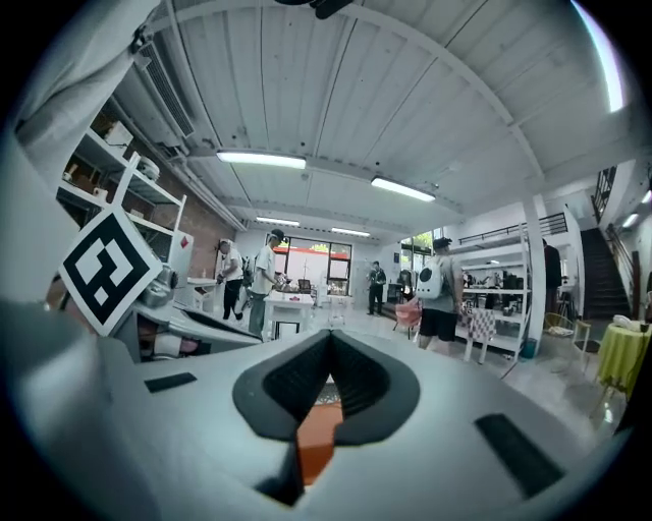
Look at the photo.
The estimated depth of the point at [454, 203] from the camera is 2.78 m.
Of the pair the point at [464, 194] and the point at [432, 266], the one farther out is the point at [464, 194].
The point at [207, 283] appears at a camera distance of 2.81 m.
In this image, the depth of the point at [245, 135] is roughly 1.72 m.
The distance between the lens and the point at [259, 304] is 1.89 m.
